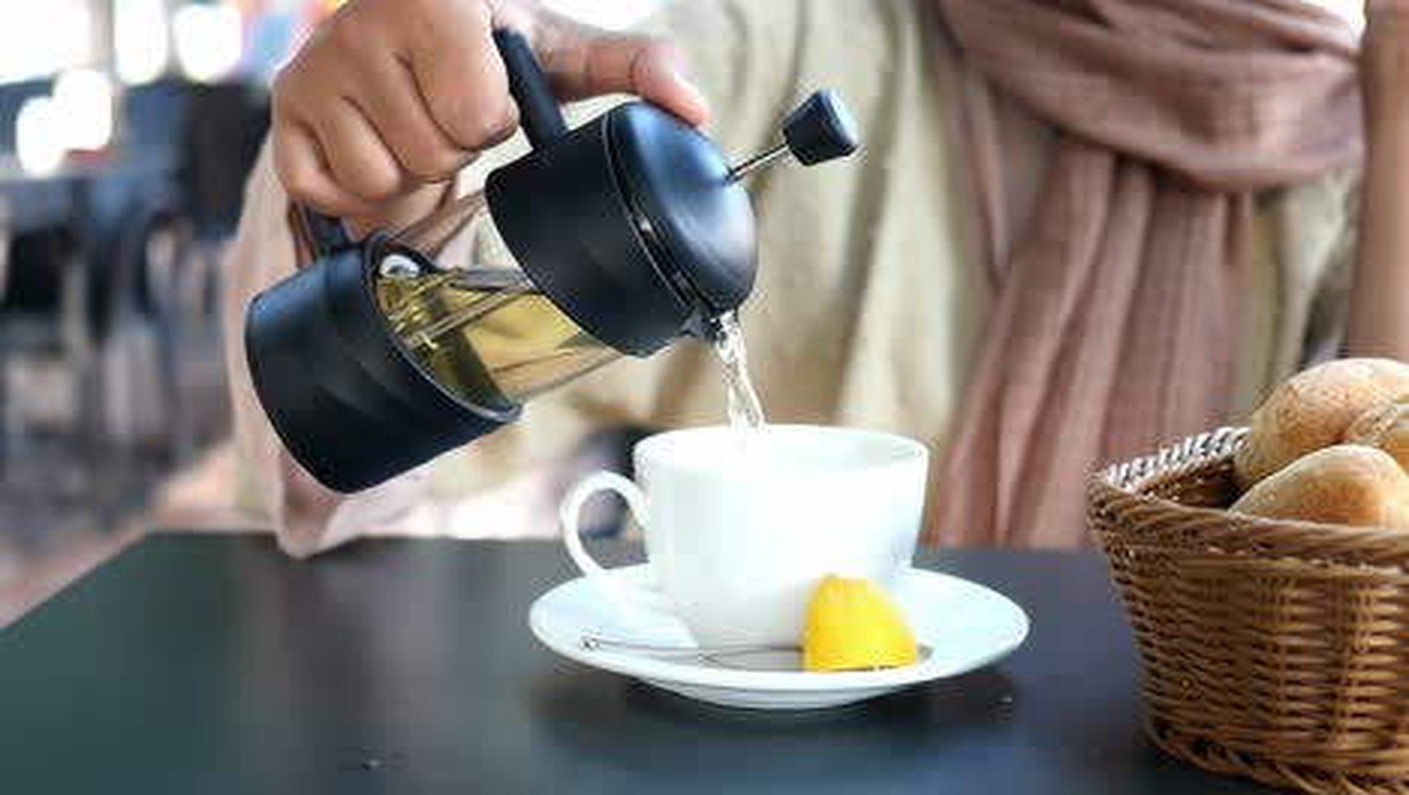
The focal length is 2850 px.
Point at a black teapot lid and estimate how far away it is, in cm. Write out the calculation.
Pixel: (636, 209)
Opposite edges: (489, 197), (850, 152)
Size in pixels = sqrt((850 - 489)^2 + (197 - 152)^2) = 364 px
True size: about 10.7 cm
Depth = focal length * true size / size in pixels = 2850 * 10.7 / 364 = 83.8 cm
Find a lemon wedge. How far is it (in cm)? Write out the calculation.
Pixel: (856, 627)
Opposite edges: (808, 612), (916, 648)
Size in pixels = sqrt((916 - 808)^2 + (648 - 612)^2) = 114 px
True size: about 3.4 cm
Depth = focal length * true size / size in pixels = 2850 * 3.4 / 114 = 85.0 cm
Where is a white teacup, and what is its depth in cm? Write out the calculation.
Pixel: (760, 522)
Opposite edges: (570, 552), (922, 498)
Size in pixels = sqrt((922 - 570)^2 + (552 - 498)^2) = 356 px
True size: about 10.7 cm
Depth = focal length * true size / size in pixels = 2850 * 10.7 / 356 = 85.7 cm
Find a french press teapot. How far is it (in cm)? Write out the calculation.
Pixel: (522, 314)
Opposite edges: (269, 411), (841, 109)
Size in pixels = sqrt((841 - 269)^2 + (411 - 109)^2) = 647 px
True size: about 20.7 cm
Depth = focal length * true size / size in pixels = 2850 * 20.7 / 647 = 91.2 cm
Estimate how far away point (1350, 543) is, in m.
0.74
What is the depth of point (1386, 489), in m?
0.77
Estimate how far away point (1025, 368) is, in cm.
137.2
